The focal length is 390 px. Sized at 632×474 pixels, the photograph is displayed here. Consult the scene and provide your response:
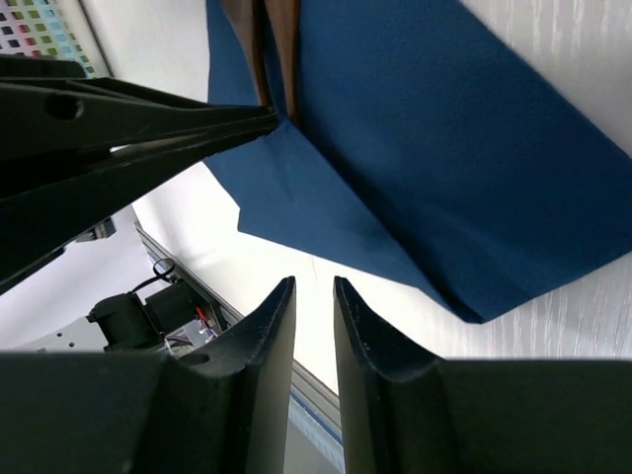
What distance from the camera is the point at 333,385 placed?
1.031ft

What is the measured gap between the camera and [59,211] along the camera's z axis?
0.110 meters

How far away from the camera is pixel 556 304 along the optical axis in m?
0.137

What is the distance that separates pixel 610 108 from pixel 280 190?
16.3 centimetres

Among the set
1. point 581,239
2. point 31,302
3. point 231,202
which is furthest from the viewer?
point 31,302

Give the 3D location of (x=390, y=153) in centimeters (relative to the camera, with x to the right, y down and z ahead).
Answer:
(2.8, -3.2, 15.1)

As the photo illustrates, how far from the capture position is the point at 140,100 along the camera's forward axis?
5.30 inches

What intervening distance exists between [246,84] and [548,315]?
177 mm

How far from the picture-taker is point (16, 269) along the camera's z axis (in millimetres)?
105

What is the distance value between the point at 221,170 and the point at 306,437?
12.33 inches

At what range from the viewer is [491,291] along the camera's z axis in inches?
5.98

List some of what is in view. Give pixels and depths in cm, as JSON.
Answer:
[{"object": "handles", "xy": [287, 48], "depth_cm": 15.7}]

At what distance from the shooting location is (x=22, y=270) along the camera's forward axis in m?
0.106

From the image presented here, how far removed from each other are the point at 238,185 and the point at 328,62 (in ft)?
0.435

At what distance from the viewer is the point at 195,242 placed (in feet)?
1.488

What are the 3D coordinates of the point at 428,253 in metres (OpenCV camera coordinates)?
(0.048, 0.008, 0.167)

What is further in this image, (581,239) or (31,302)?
(31,302)

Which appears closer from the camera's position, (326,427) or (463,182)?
(463,182)
